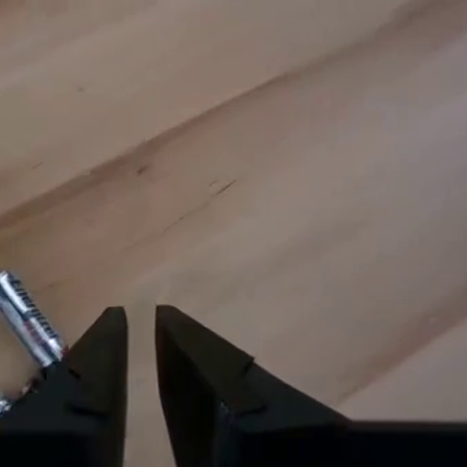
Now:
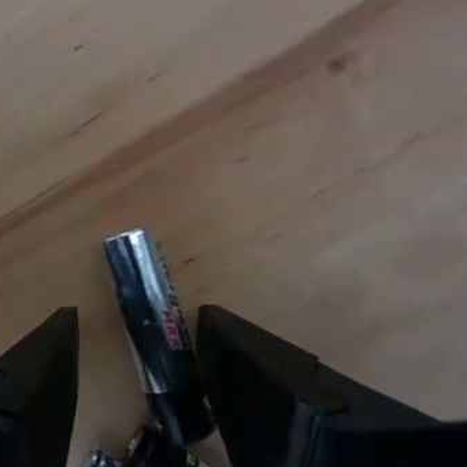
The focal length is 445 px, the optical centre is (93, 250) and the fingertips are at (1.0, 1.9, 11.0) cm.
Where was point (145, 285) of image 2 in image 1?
[15, 304]
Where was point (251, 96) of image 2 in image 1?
[91, 185]
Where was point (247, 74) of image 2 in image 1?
[91, 171]
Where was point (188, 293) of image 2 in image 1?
[49, 307]
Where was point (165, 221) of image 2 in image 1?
[31, 262]
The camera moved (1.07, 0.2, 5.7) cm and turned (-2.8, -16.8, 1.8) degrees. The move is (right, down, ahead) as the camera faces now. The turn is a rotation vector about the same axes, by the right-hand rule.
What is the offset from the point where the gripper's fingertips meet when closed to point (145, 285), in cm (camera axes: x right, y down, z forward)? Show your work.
Match in image 1: (15, 304)
Lens distortion: small
With the camera's turn undone = (15, 304) rotated by (2.8, 16.8, -1.8) degrees = (148, 282)
Shift in x = 148 − 145 = 3 px, too small to triangulate
Estimated depth ≈ 9.9 cm
Right of the camera = (x − centre x) × depth ÷ focal length = (145 − 93) × 9.9 ÷ 445 = 1.2 cm
Down from the camera = (y − centre y) × depth ÷ focal length = (285 − 250) × 9.9 ÷ 445 = 0.8 cm
Offset = (right, down, depth) − fingertips = (1.2, 0.8, 9.9) − (1.0, 1.9, 11.0) = (0.2, -1.1, -1.1) cm
Would the fingertips close on that exact spot? maybe
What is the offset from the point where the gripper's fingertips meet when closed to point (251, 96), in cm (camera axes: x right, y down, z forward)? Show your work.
Match in image 1: (91, 185)
Lens distortion: small
With the camera's turn undone = (91, 185) rotated by (2.8, 16.8, -1.8) degrees = (223, 157)
Shift in y = 157 − 96 = 61 px
Pixels from centre = 157 − 250 = -93 px
Depth = (focal length × move down − pixels from centre × move ahead) ÷ shift = (445 × 0.2 − (-93) × 5.7) ÷ 61 = (89 − (-530.1)) ÷ 61 = 619.1 ÷ 61 = 10.1 cm
Right of the camera = (x − centre x) × depth ÷ focal length = (251 − 93) × 10.1 ÷ 445 = 3.6 cm
Down from the camera = (y − centre y) × depth ÷ focal length = (96 − 250) × 10.1 ÷ 445 = -3.5 cm
Offset = (right, down, depth) − fingertips = (3.6, -3.5, 10.1) − (1.0, 1.9, 11.0) = (2.6, -5.4, -0.9) cm
Would the fingertips close on that exact spot? no
